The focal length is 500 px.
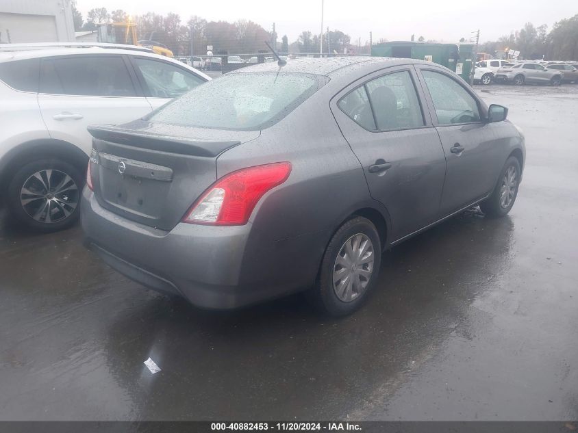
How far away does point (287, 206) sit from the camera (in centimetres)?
280

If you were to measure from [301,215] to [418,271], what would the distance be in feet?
5.72

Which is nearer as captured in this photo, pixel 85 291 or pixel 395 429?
pixel 395 429

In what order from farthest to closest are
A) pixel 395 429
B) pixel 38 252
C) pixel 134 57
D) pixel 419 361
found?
pixel 134 57
pixel 38 252
pixel 419 361
pixel 395 429

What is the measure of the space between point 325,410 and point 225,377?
610mm

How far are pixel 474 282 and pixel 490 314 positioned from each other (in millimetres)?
533

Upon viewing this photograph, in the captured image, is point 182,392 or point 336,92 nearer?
point 182,392

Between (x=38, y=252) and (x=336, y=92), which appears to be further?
(x=38, y=252)

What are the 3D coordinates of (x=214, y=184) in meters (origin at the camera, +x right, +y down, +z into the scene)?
(-0.40, -0.17, 2.65)

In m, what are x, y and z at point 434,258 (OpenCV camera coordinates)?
(1.32, 0.38, 4.48)

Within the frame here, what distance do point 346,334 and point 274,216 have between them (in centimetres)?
103

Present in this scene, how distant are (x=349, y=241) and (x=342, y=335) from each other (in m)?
0.62

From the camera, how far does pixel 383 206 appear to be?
349 centimetres

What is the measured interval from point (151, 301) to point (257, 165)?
1.56 metres

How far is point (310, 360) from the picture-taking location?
9.75 feet

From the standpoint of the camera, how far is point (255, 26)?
81.8 ft

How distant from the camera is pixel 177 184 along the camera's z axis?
2.75 meters

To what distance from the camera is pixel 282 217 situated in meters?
2.79

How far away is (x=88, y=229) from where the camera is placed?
3321mm

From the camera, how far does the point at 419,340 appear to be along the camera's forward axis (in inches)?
125

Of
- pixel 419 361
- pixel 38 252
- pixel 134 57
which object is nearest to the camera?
pixel 419 361

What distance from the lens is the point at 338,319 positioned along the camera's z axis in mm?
3418

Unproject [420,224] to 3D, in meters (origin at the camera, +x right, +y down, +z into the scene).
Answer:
(1.07, 0.07, 4.03)
